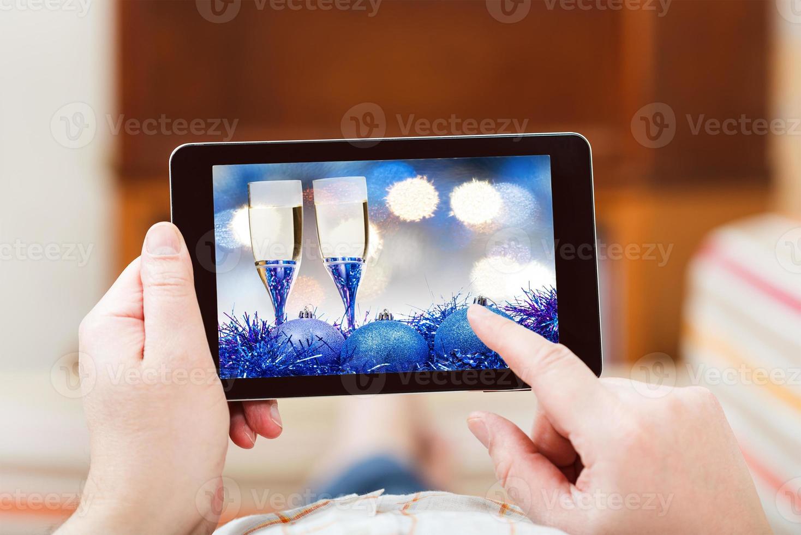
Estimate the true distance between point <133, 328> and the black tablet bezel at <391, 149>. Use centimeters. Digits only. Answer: 14.5
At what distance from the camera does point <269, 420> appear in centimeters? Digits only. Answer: 39.7
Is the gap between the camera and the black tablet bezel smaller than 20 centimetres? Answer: no
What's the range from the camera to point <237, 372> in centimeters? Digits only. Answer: 37.1
